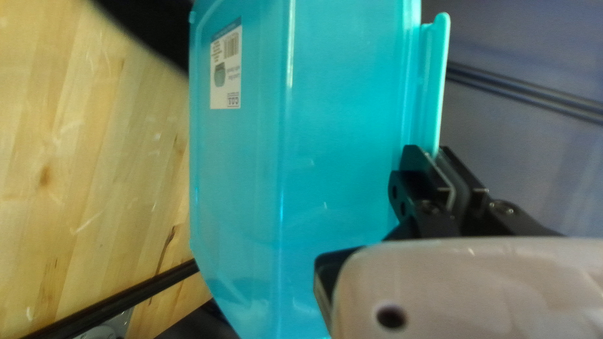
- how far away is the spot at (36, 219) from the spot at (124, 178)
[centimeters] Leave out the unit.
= 10.3
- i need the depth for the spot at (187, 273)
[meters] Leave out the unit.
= 0.638
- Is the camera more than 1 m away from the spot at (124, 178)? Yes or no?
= No.
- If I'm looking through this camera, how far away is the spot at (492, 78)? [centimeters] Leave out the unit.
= 75.0
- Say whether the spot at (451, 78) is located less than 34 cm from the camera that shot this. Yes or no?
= No.
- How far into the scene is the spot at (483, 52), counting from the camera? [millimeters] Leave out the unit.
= 757
